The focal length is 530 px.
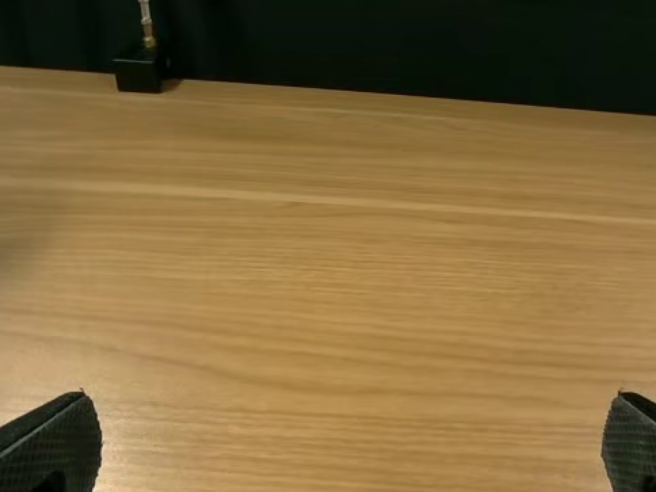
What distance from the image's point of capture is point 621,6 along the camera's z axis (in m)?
0.617

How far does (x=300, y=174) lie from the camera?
1.464 feet

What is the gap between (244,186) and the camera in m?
0.428

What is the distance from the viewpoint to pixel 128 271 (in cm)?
34.1

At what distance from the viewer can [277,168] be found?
0.453 meters

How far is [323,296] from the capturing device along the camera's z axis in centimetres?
33.2

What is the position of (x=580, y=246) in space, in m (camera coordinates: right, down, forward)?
(0.189, 0.000, 0.385)

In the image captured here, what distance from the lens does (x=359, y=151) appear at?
0.485 metres

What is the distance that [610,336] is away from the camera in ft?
1.032

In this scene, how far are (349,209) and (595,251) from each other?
7.36 inches

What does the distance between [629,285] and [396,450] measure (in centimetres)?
21.5

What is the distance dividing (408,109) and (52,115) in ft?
1.176

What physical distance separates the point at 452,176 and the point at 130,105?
33.0cm

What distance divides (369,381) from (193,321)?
0.108 meters

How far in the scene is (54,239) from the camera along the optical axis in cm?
36.4

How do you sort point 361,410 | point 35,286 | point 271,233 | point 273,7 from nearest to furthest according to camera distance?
point 361,410 < point 35,286 < point 271,233 < point 273,7

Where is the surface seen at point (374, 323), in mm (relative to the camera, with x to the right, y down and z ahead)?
(28, 46, 315)

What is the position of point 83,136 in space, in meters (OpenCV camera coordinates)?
(-0.222, -0.100, 0.482)

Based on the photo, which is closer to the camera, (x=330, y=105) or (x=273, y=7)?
(x=330, y=105)

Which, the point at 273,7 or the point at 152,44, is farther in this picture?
the point at 273,7

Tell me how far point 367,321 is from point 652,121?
47.4 centimetres

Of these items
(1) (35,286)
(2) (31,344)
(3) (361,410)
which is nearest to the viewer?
(3) (361,410)

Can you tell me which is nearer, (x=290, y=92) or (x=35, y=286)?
(x=35, y=286)
